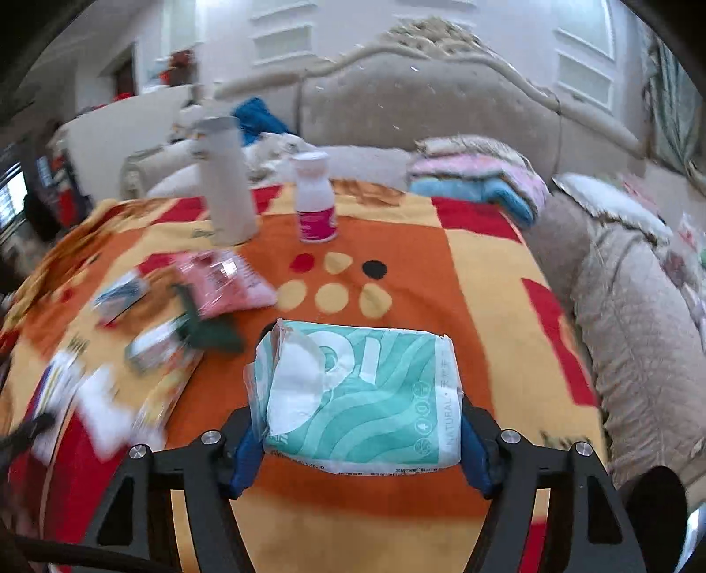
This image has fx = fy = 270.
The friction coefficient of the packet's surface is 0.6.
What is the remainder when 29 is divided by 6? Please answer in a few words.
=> The remainder is 5
Work out how far the pink wrapper at x=225, y=281 is from the point at x=227, y=180. Use inches.
=> 6.2
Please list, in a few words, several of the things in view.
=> Teal packet, white bottle, pink packet, patterned cloth, sofa, cushions
Could you figure out which of the pink label at x=317, y=225 and the teal tissue pack at x=358, y=397 is farther away?
=> pink label
Is it the point at x=288, y=301 or the pink wrapper at x=225, y=281 that's farther from the camera?
=> point at x=288, y=301
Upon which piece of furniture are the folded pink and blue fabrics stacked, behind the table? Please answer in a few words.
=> On the sofa
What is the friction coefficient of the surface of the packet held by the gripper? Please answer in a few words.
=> 0.6
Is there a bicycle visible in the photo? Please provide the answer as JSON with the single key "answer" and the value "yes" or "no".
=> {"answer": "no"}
